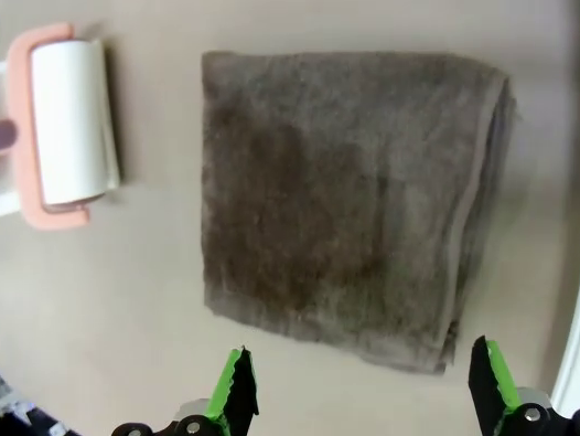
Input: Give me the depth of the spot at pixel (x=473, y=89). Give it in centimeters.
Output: 15.4 centimeters or so.
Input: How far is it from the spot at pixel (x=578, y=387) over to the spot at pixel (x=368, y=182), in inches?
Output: My estimate is 6.8 inches.
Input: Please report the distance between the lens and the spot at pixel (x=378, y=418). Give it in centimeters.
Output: About 23.7 centimeters from the camera.
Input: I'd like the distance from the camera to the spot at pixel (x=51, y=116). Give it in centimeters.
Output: Close to 21.5 centimeters.
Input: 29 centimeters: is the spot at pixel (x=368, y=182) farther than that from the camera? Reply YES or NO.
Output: NO
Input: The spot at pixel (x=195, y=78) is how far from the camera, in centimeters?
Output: Somewhere near 22.9 centimeters.
